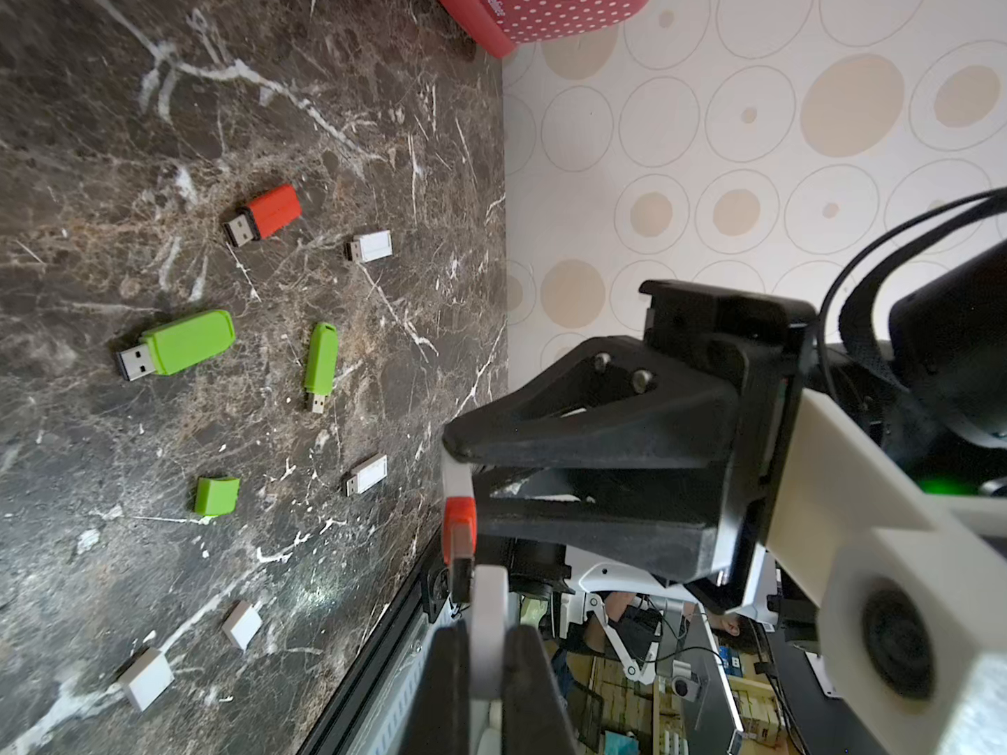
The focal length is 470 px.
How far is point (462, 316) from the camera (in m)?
0.553
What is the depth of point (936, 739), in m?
0.076
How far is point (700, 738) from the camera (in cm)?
84.9
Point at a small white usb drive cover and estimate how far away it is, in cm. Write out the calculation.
Position in the image: (490, 605)
Edges: (489, 565), (489, 700)
Apparent size = 700 − 565 = 135 px
Real size ≈ 2.5 cm
Distance from the camera = focal length × real size ÷ apparent size = 470 × 2.5 ÷ 135 = 8.7 cm
